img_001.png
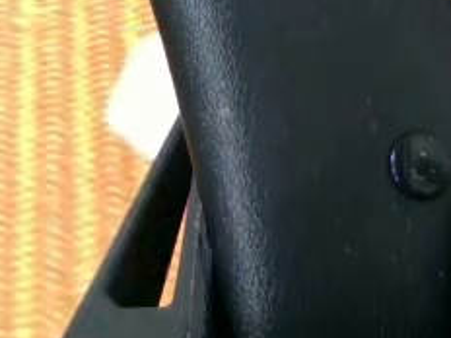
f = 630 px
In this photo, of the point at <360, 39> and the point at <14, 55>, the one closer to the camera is the point at <360, 39>.
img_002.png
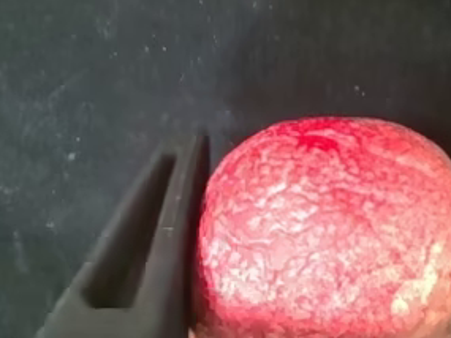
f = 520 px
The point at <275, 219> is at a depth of 9.6 centimetres.
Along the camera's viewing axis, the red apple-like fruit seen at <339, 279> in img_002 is 8.8 centimetres out.
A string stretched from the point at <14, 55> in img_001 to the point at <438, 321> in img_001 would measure 29.7 centimetres.
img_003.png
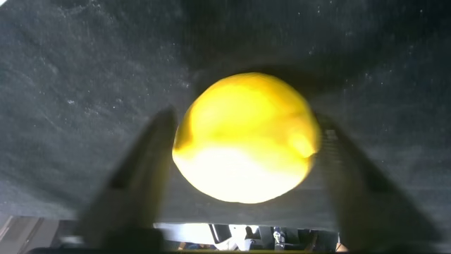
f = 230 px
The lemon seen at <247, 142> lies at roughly 9.5 centimetres from the camera.
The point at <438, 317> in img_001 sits 9.3 centimetres from the camera.
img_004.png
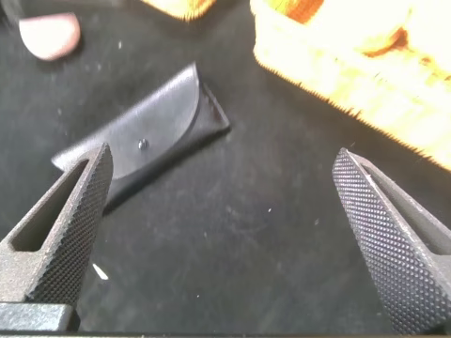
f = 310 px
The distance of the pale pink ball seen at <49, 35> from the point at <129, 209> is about 23.4 centimetres.
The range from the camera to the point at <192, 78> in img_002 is 13.0 centimetres.
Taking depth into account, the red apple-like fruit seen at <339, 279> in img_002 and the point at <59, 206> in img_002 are 9.3 centimetres apart.
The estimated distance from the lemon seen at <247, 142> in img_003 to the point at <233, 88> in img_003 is 2.6 centimetres.
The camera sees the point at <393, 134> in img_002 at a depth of 10.7 centimetres.
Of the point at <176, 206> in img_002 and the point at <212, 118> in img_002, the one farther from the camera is the point at <212, 118> in img_002.
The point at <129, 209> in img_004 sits 29.1 centimetres from the camera.
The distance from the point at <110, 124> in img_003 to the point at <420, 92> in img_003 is 19.5 centimetres.
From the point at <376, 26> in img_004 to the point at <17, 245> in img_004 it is 31.2 centimetres.
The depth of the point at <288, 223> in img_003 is 29.7 centimetres.
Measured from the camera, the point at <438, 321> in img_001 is 9.3 centimetres away.
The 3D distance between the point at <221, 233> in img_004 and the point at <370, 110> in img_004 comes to 16.9 centimetres.
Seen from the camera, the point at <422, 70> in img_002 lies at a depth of 12.0 centimetres.
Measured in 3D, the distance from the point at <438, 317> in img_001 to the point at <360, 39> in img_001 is 4.3 centimetres.
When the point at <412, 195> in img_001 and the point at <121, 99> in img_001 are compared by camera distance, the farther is the point at <121, 99> in img_001.
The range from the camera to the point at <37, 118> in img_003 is 18.5 centimetres.
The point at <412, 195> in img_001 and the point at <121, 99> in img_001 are 18.8 centimetres apart.
